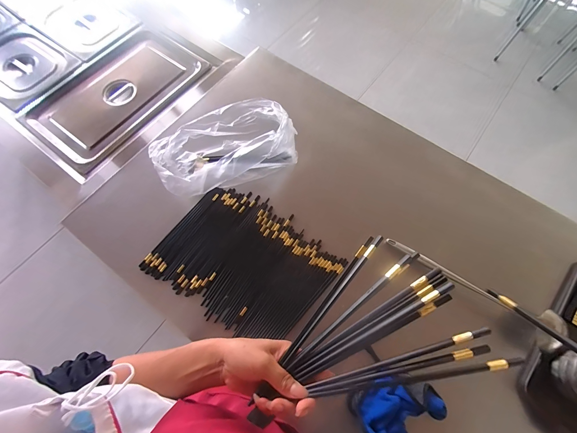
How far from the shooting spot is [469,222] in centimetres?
76.6

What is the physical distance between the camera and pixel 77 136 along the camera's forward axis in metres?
0.977

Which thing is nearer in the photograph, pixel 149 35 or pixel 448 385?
pixel 448 385

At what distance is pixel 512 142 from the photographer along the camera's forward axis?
176.4 centimetres

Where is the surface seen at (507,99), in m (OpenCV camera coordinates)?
(1.507, -0.807, 1.869)

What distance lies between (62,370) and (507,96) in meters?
2.566

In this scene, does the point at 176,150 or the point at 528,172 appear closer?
the point at 176,150

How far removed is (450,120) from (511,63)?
3.058 feet

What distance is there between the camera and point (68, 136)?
0.926 metres

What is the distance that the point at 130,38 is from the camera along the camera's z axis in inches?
39.75

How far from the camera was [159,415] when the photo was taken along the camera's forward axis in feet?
0.878

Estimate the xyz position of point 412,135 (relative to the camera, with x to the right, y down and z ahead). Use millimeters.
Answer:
(364, -239, 798)

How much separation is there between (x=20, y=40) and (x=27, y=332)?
1275 mm

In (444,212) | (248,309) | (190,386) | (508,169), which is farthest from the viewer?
(508,169)

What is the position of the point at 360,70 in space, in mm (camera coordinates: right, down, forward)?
(533, -1084, 2015)

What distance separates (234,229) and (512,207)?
741 millimetres

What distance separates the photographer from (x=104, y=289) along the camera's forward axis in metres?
1.313

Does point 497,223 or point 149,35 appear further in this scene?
point 149,35

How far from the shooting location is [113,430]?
0.219 metres

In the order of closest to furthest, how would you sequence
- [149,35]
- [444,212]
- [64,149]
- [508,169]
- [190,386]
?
[190,386]
[444,212]
[64,149]
[149,35]
[508,169]

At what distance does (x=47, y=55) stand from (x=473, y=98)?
232.9 centimetres

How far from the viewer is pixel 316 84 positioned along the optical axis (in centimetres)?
87.4

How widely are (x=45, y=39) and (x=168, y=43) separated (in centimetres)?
53.1
